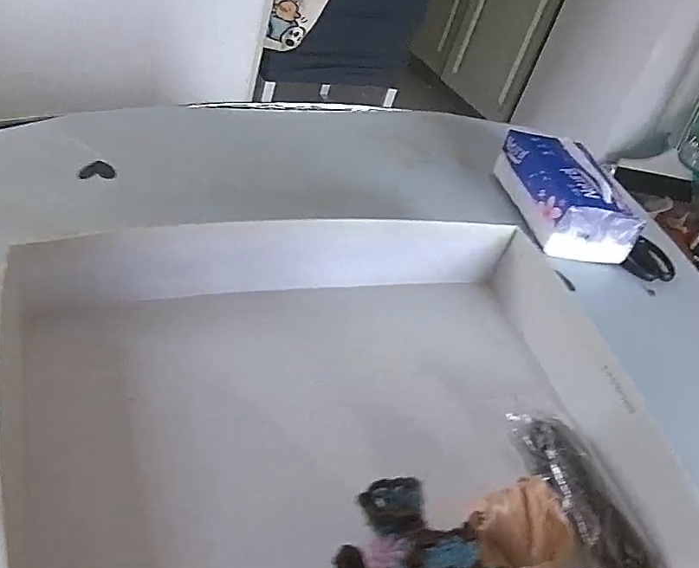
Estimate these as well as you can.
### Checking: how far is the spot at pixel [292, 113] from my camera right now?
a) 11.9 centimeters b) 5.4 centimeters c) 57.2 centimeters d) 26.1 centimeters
c

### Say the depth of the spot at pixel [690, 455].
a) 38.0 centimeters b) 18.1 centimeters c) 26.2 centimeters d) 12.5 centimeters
a

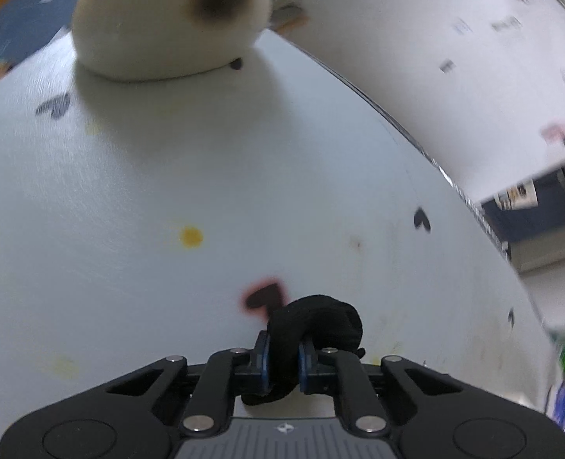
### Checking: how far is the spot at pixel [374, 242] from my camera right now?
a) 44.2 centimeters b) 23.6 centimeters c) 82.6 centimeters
b

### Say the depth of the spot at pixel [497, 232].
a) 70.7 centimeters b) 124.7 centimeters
b

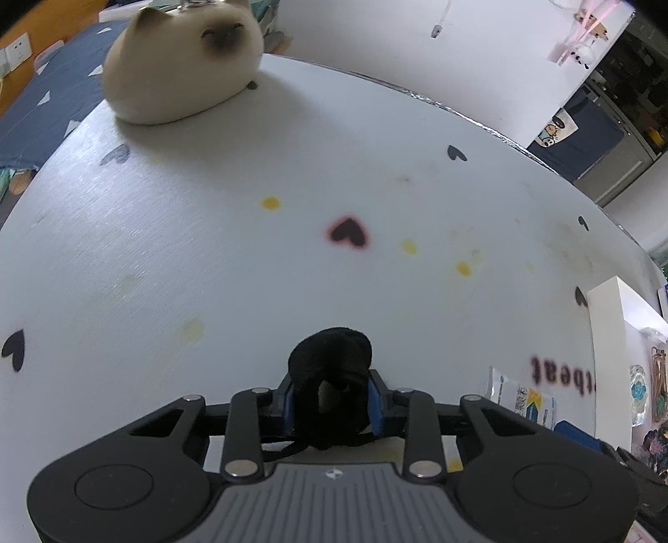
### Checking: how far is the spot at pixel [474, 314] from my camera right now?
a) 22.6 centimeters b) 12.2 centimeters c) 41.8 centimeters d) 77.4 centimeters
a

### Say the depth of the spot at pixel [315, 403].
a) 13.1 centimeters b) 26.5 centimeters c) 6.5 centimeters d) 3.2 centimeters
a

